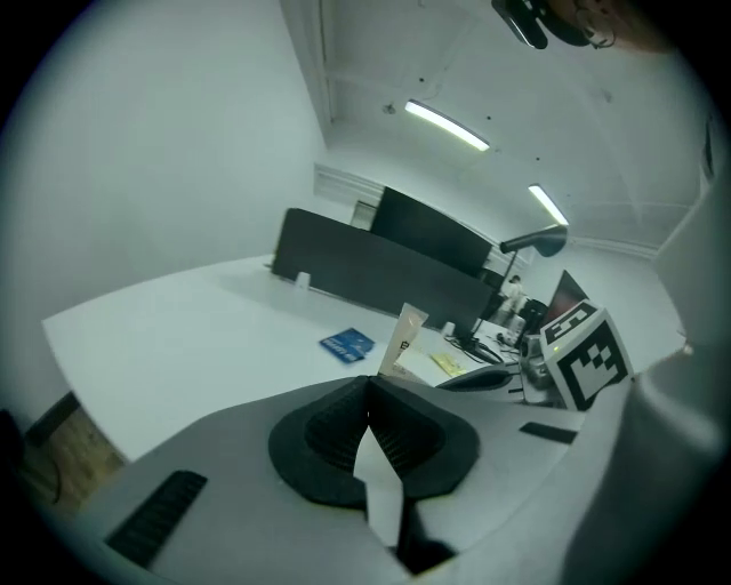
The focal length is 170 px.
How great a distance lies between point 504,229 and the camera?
10.158ft

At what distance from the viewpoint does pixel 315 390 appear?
8.5 cm

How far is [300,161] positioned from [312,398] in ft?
9.48

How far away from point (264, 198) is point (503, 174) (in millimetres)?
4001

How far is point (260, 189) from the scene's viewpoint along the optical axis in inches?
57.55

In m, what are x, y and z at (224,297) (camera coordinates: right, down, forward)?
(-0.330, 0.017, 0.331)

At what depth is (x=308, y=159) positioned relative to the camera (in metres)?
2.26

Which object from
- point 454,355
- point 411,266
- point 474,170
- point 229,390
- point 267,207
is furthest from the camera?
point 474,170

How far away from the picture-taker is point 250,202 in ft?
4.57

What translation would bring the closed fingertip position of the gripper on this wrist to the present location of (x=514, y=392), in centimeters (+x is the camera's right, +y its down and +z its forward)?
(12.9, 4.2, 0.7)

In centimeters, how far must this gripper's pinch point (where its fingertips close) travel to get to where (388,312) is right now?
51.5

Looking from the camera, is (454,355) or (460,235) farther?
(460,235)

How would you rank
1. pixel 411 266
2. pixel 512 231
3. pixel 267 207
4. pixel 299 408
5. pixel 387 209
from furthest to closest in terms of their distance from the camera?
1. pixel 512 231
2. pixel 267 207
3. pixel 387 209
4. pixel 411 266
5. pixel 299 408

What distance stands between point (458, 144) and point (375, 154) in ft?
5.06

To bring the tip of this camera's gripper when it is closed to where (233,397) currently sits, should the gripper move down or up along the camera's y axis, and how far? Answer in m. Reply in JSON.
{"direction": "down", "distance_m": 0.075}

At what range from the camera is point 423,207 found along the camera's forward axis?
65.9 centimetres

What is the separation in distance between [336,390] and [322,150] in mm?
3731

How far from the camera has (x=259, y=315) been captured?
1.087 feet

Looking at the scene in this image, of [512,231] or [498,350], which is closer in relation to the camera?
[498,350]

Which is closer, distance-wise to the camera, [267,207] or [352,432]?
[352,432]

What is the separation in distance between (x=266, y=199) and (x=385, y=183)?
2187 millimetres

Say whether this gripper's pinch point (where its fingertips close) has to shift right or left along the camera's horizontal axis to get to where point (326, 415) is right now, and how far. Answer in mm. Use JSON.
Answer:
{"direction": "left", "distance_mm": 27}

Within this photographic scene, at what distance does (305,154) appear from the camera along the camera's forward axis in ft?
6.82

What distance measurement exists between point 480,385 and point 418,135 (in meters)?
3.82

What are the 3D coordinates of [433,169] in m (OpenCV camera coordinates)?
(1.293, -2.364, 2.843)

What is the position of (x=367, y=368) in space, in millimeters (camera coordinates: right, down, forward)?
(0, 149, 310)

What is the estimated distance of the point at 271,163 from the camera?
1442 mm
